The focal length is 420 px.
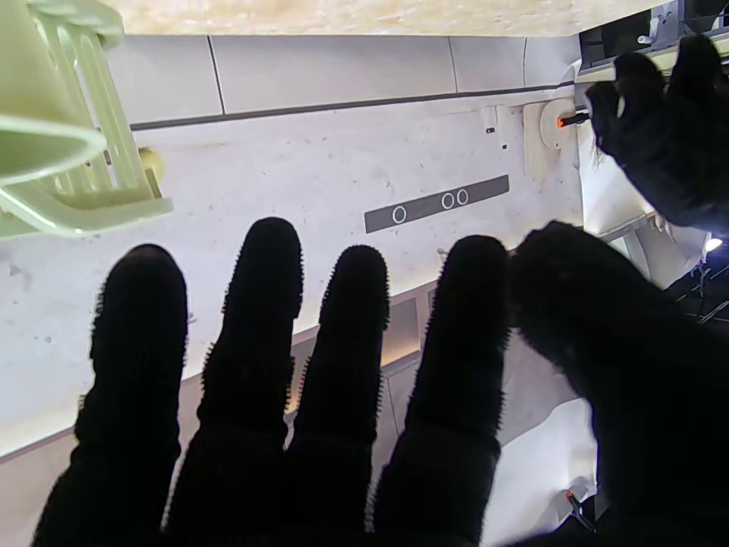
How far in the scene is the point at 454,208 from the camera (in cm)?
82.9

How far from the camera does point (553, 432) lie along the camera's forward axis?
3.682 ft

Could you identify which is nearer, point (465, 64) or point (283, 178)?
point (283, 178)

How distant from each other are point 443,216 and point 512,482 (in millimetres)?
690

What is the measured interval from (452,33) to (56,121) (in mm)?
697

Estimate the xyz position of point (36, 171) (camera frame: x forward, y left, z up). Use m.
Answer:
(0.160, 0.140, 0.044)

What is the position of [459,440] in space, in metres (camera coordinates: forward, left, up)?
(0.097, -0.021, -0.037)

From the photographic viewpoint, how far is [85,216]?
21.0 centimetres

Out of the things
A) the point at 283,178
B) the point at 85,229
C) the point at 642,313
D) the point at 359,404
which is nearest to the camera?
the point at 642,313

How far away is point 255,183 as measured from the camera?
0.556m

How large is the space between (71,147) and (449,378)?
0.164 m

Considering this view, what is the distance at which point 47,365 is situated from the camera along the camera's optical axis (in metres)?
0.432

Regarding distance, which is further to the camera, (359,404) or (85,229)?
(85,229)

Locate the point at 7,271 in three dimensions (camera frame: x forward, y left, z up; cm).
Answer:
(39.6, 38.0, 0.2)

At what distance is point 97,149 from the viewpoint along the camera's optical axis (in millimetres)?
156

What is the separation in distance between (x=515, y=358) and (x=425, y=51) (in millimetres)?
665

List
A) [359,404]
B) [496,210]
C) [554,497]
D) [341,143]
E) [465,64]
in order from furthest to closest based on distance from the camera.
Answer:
1. [554,497]
2. [496,210]
3. [465,64]
4. [341,143]
5. [359,404]

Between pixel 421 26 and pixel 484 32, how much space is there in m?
0.149

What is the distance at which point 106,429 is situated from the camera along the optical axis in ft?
0.252

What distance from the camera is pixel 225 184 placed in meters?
0.530

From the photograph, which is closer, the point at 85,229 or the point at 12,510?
the point at 85,229

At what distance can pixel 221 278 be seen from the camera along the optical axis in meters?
0.540

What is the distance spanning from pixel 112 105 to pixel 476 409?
1.000 feet
